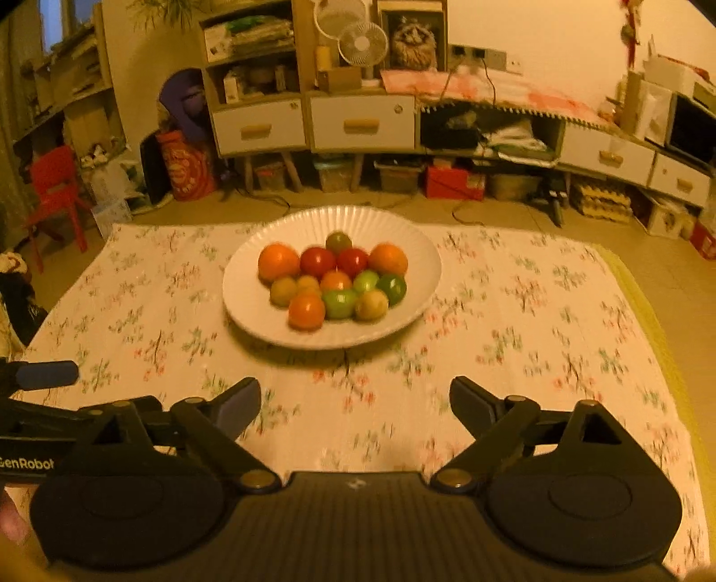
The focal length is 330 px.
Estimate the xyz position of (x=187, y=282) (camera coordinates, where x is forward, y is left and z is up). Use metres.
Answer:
(0.364, 0.201, 0.027)

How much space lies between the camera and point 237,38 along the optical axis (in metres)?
0.821

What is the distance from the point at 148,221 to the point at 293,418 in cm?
139.2

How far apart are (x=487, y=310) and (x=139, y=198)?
161.7 centimetres

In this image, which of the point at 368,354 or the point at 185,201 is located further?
the point at 185,201

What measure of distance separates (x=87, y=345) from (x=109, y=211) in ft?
4.167

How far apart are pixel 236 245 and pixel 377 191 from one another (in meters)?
0.930

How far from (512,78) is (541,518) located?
143.2 centimetres

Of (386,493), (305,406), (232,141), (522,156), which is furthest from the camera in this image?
(232,141)

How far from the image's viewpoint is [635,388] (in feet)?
0.707

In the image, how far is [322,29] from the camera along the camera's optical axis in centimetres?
93.9

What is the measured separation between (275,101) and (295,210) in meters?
0.415

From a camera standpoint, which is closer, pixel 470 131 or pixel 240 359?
pixel 240 359

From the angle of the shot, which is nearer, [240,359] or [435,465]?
[435,465]

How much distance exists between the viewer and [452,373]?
0.256m

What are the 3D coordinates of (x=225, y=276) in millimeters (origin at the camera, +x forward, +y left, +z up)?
(304, 125, 27)

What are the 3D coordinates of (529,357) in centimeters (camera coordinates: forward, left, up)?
(25.7, -15.0, -4.6)

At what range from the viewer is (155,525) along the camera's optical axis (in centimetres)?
3.8

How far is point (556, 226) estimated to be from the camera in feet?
3.365

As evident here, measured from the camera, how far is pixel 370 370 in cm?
26.6

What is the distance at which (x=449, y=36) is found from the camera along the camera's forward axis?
934 mm

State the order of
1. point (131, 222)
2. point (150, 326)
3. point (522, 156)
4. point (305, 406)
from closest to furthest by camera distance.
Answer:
point (305, 406) < point (150, 326) < point (522, 156) < point (131, 222)

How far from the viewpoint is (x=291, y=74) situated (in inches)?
40.05
